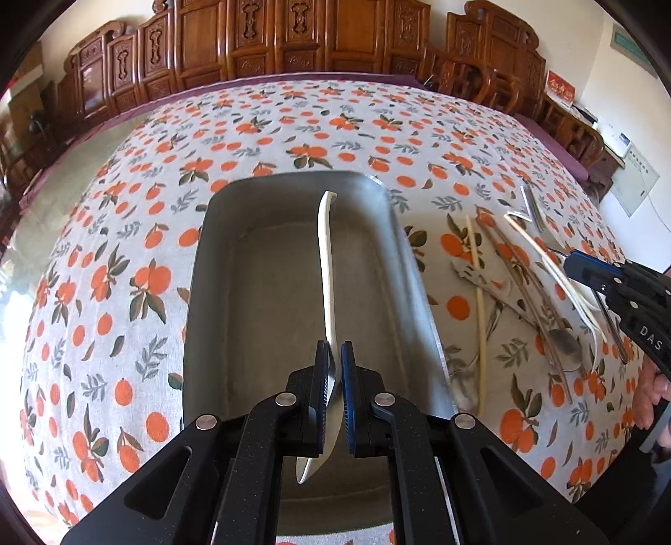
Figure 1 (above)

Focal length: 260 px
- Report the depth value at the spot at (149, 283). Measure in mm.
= 178
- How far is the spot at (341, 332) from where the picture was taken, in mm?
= 169
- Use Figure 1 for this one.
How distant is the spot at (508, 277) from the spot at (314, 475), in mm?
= 229
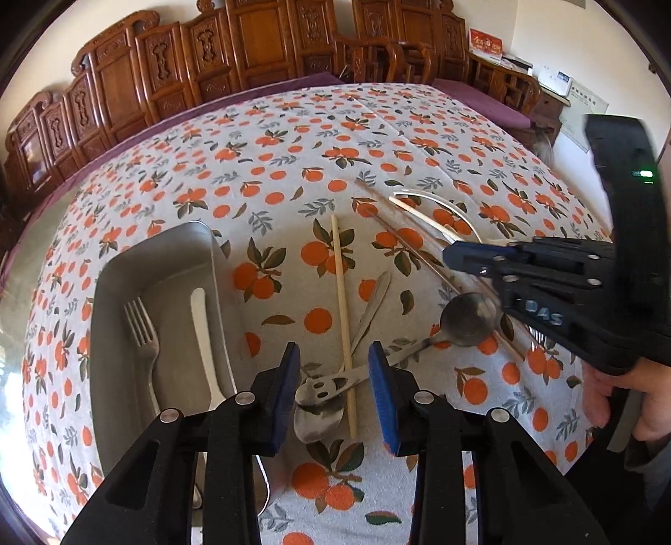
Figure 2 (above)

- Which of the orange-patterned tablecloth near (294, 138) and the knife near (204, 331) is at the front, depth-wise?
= knife
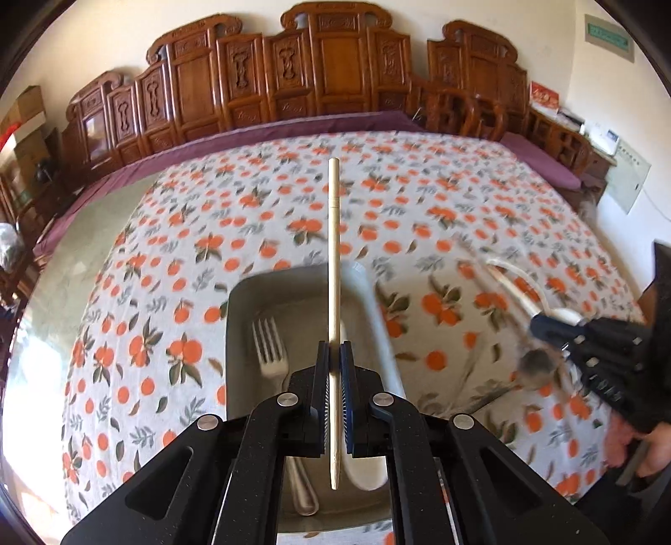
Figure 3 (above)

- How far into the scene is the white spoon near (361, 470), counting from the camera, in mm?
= 152
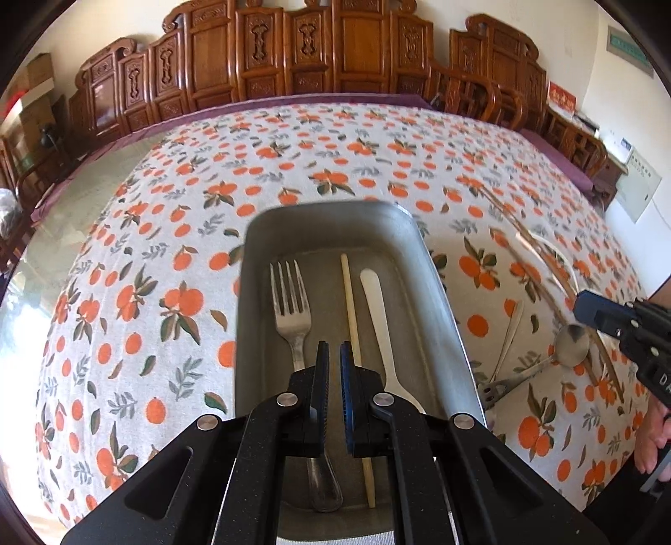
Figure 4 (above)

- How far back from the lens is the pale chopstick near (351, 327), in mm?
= 186
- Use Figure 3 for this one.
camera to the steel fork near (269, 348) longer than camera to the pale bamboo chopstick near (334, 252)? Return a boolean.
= true
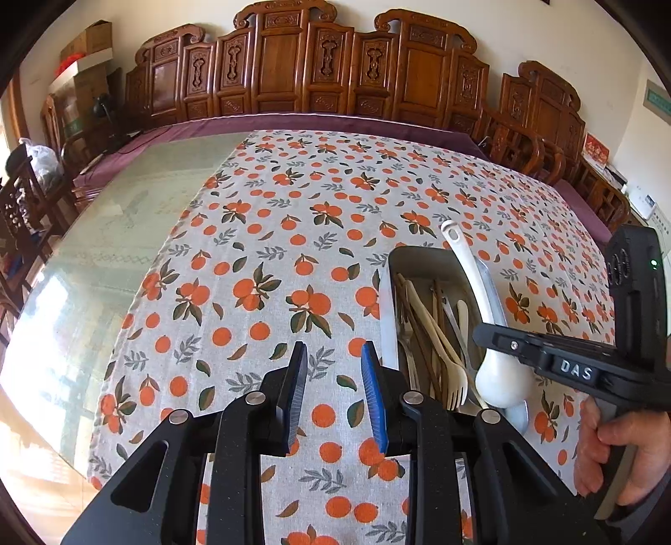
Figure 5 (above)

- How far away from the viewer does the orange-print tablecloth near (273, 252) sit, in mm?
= 319
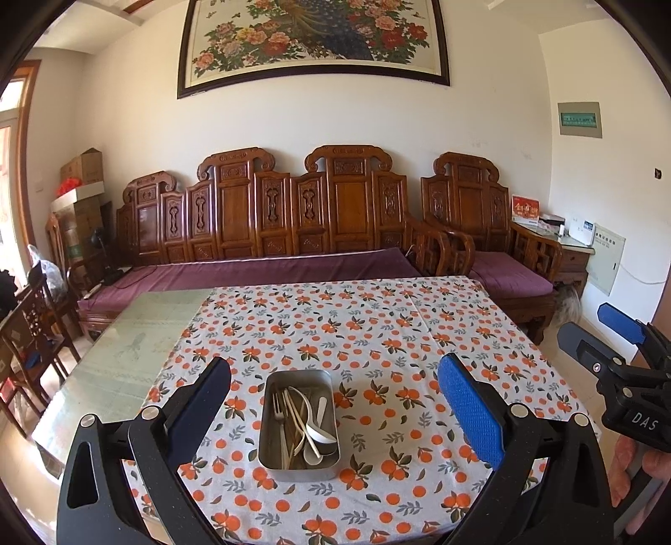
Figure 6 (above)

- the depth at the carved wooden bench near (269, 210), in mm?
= 1469
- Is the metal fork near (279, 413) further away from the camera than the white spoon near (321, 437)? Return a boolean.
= true
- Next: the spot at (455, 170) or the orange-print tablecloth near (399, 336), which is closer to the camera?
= orange-print tablecloth near (399, 336)
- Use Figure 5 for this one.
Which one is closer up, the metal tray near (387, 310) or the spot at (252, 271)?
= metal tray near (387, 310)
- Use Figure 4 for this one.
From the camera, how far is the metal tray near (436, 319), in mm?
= 155
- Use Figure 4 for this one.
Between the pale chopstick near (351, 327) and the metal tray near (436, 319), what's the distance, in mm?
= 62
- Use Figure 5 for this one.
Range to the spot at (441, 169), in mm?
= 510
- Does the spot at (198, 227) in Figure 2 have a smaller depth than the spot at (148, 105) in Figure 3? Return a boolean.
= true
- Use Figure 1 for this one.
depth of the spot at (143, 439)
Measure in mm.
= 118
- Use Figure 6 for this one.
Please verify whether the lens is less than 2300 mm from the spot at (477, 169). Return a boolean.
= true
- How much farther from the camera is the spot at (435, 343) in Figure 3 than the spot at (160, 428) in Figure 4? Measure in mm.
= 99
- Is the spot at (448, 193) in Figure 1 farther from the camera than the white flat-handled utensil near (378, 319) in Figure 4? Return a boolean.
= true
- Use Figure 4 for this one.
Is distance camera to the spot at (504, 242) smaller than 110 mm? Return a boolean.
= false
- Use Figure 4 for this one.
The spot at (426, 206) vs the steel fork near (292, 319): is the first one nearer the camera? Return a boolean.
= false
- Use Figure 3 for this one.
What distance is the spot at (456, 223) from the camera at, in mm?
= 346
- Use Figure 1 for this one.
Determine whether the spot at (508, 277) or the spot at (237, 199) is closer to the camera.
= spot at (237, 199)
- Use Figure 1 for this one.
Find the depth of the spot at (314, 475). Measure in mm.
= 123
